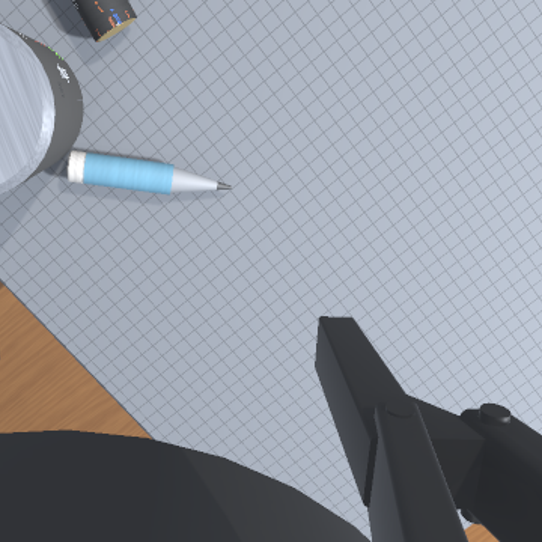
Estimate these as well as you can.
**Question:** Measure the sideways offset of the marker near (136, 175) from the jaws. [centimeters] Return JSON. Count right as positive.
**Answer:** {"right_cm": -2.7}

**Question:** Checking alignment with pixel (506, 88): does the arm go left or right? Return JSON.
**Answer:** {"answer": "right"}

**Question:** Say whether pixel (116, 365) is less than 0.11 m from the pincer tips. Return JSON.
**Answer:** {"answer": false}

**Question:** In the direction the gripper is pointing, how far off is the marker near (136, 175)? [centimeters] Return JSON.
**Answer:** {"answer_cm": 21.9}

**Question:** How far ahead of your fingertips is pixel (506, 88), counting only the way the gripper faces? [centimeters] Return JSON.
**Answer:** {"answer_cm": 25.4}

